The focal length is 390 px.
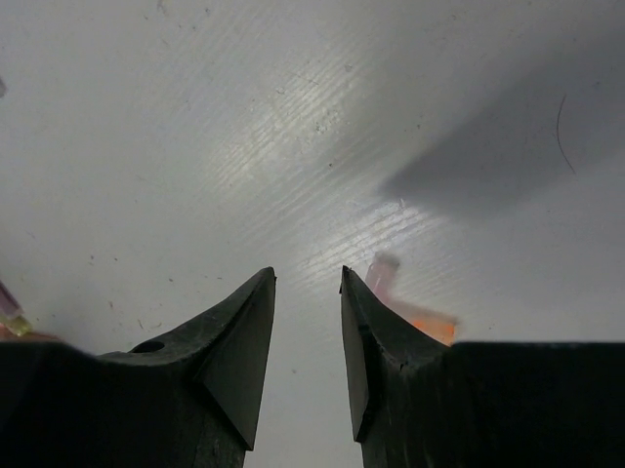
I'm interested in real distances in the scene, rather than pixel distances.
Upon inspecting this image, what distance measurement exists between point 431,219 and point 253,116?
98mm

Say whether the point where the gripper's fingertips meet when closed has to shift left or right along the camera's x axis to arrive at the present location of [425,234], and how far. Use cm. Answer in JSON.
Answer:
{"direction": "right", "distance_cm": 5.5}

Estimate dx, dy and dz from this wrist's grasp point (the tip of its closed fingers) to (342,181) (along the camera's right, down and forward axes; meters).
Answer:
(0.016, -0.042, 0.035)

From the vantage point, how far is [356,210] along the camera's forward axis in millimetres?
189

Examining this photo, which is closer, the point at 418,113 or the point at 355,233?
the point at 418,113

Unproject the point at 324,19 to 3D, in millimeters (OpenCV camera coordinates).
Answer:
(2, -87, 156)

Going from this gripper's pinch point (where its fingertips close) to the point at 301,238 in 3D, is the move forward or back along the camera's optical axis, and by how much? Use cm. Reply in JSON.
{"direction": "forward", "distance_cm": 5.7}

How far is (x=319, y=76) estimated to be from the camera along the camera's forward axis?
16.6 cm

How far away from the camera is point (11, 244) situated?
29.7 cm

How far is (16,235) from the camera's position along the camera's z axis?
29.1cm

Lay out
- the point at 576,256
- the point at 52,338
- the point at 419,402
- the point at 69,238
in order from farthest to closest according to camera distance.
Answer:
the point at 52,338 > the point at 69,238 > the point at 576,256 > the point at 419,402

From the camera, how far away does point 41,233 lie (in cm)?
27.9

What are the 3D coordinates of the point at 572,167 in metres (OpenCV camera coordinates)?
(0.100, -0.026, 0.150)

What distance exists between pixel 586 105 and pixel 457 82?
4.7 cm

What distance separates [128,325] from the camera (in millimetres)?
295

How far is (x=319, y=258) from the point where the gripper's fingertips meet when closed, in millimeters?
60

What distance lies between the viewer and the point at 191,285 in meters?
0.251

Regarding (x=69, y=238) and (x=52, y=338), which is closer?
(x=69, y=238)

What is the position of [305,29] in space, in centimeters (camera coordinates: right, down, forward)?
(-0.6, -8.5, 16.0)

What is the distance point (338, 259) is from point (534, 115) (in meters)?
0.111

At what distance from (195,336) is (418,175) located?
12.3cm

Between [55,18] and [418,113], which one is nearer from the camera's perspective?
[418,113]

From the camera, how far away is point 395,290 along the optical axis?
0.202m

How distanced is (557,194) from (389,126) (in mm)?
75

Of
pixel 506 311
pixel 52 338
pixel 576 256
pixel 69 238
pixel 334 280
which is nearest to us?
pixel 576 256

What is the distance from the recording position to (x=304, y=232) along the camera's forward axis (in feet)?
0.670

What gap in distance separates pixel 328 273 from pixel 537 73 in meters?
0.131
